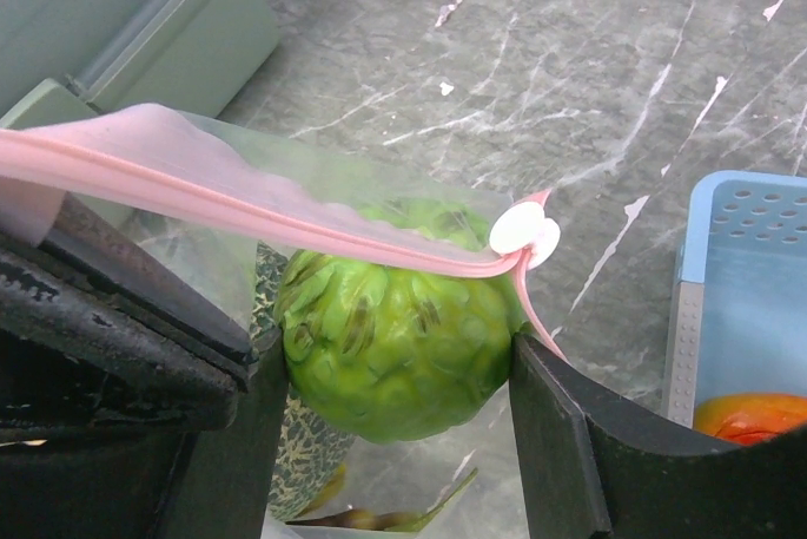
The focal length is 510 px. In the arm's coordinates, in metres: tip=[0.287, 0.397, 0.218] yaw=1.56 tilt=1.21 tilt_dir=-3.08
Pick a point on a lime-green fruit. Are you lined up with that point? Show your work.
Lime-green fruit: at (397, 333)
Going straight down, the gripper lands at: (403, 344)
Gap right in the picture ≈ 0.006 m
Gap up in the picture ≈ -0.004 m
Picture right, in the arm's axes = (cos(yaw), sin(yaw)) = (cos(1.56), sin(1.56)) = (0.011, 1.000)
Picture up, in the arm's axes = (-sin(yaw), cos(yaw)) = (-1.000, 0.011)
Move = gap right × picture right + gap up × picture up = 0.006 × (0.011, 1.000) + (-0.004) × (-1.000, 0.011) = (0.004, 0.006) m
Target = tip + move = (0.287, 0.397) + (0.004, 0.006) = (0.291, 0.403) m
Distance to move = √(0.004² + 0.006²) = 0.007 m
Lined up (within 0.02 m)? 0.007 < 0.02, so yes
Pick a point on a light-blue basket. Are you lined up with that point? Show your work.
Light-blue basket: at (793, 309)
Going straight down, the gripper lands at: (403, 344)
Gap right in the picture ≈ 0.198 m
Gap up in the picture ≈ 0.056 m
Picture right, in the arm's axes = (cos(yaw), sin(yaw)) = (cos(1.56), sin(1.56)) = (0.011, 1.000)
Picture up, in the arm's axes = (-sin(yaw), cos(yaw)) = (-1.000, 0.011)
Move = gap right × picture right + gap up × picture up = 0.198 × (0.011, 1.000) + 0.056 × (-1.000, 0.011) = (-0.054, 0.199) m
Target = tip + move = (0.287, 0.397) + (-0.054, 0.199) = (0.233, 0.596) m
Distance to move = √((-0.054)² + 0.199²) = 0.206 m
Lined up (within 0.02 m)? 0.206 ≥ 0.02, so no
